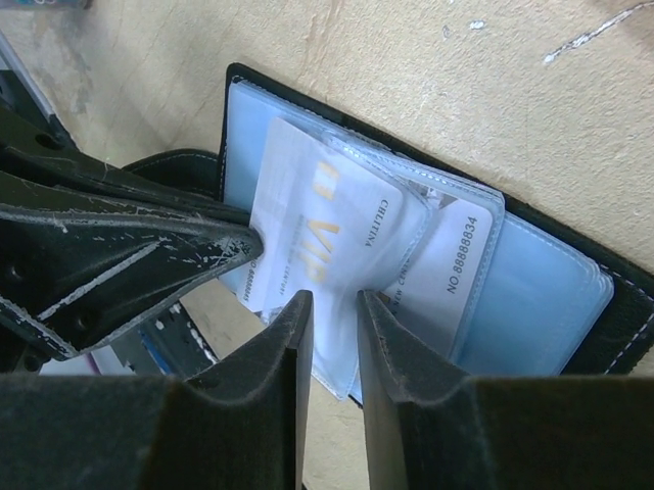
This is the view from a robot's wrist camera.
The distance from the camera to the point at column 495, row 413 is 3.2 centimetres.
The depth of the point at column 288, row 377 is 8.4 centimetres.
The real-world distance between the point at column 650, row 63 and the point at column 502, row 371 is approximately 8.2 centimetres.
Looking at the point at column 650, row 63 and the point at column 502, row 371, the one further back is the point at column 502, row 371.
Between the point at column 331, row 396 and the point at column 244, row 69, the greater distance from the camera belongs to the point at column 331, row 396.
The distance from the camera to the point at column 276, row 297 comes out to 17.5 centimetres.
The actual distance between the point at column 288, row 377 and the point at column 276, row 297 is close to 9.2 centimetres.
